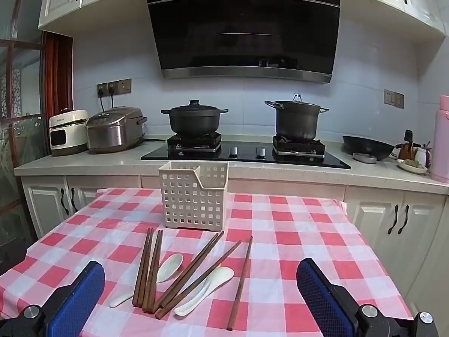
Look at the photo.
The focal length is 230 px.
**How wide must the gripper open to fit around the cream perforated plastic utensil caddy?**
approximately 14.8 centimetres

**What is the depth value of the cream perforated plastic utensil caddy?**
approximately 50.5 centimetres

